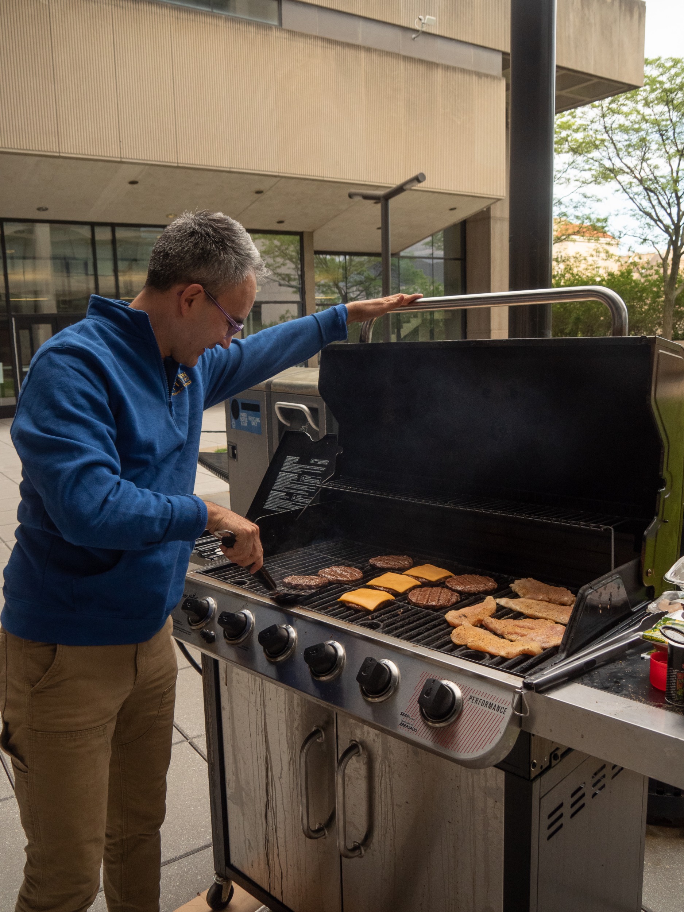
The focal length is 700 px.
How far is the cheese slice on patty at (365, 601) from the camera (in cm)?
188.0
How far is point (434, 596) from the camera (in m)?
1.907
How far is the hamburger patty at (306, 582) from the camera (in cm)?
202.1
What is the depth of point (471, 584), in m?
1.998
